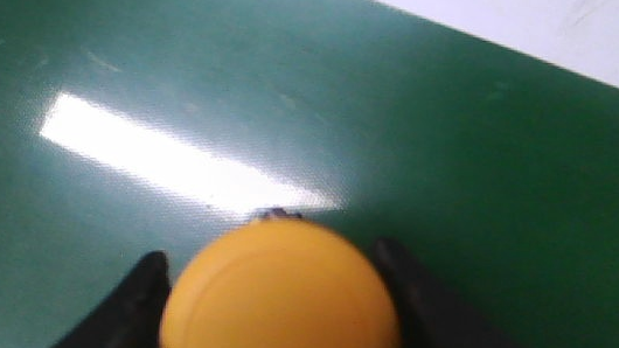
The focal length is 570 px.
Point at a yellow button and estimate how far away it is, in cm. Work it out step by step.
Location: (282, 328)
Edge pixels: (162, 322), (397, 322)
Size in pixels = 397 - 162 = 235 px
Actual size ≈ 4.0 cm
Distance from the camera = focal length · actual size / size in pixels = 570 · 4.0 / 235 = 9.7 cm
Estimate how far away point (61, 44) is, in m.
0.183
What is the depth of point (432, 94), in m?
0.169
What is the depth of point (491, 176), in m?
0.163
